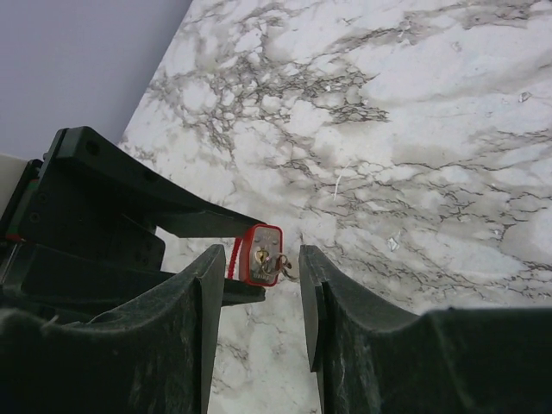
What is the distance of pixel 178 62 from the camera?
630 mm

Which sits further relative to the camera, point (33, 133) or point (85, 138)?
point (33, 133)

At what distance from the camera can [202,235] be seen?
9.08 inches

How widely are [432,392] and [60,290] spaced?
6.13 inches

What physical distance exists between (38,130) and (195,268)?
0.678m

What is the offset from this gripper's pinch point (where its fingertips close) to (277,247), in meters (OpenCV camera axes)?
(0.007, 0.003, 0.039)

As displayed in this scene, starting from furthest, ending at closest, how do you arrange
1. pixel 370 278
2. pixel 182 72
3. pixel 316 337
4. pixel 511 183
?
pixel 182 72, pixel 370 278, pixel 511 183, pixel 316 337

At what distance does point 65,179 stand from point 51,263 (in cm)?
4.6

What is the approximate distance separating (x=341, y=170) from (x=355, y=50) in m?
0.141

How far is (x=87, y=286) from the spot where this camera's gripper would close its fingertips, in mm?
82

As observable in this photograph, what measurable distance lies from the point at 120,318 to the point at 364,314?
2.06 inches

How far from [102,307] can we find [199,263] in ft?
0.249

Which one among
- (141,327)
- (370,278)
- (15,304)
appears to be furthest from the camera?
(370,278)

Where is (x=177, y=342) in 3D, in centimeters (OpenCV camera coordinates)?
(-2.2, 2.9, 7.3)

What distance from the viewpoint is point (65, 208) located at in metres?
0.167

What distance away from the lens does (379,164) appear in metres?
0.303

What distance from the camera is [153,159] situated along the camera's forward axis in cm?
57.0

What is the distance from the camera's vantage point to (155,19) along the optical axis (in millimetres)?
678

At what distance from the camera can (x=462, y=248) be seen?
9.47 inches

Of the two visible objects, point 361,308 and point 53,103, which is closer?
point 361,308

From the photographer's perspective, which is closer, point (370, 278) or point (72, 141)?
point (72, 141)

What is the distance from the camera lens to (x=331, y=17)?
40.5 cm

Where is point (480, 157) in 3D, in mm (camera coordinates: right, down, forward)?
(153, -38, 252)

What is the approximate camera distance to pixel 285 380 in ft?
0.963

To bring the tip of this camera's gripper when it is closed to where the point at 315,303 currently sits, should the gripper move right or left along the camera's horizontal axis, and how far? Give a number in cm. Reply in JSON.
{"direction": "right", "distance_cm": 1.7}

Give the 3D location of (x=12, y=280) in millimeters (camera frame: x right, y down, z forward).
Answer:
(-107, 29, 135)

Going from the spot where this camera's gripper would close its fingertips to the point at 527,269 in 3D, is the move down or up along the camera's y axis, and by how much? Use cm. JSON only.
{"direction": "down", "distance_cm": 2.1}
